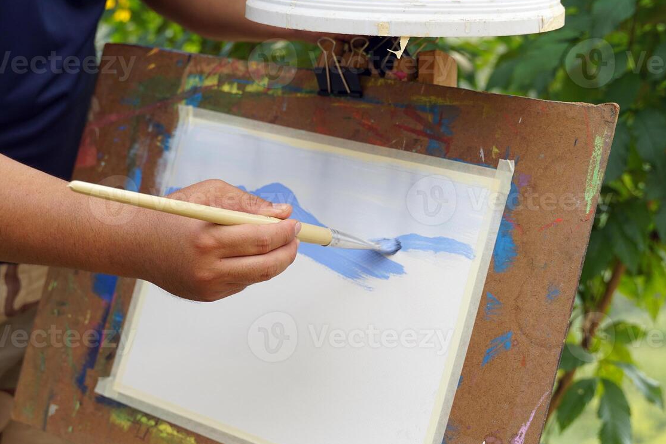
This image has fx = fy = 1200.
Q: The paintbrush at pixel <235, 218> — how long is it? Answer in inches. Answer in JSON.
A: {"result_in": 9.7}
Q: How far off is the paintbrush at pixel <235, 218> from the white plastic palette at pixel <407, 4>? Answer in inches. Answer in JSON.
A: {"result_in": 8.2}
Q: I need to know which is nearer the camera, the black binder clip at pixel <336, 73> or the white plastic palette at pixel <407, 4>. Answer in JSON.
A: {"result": "white plastic palette"}
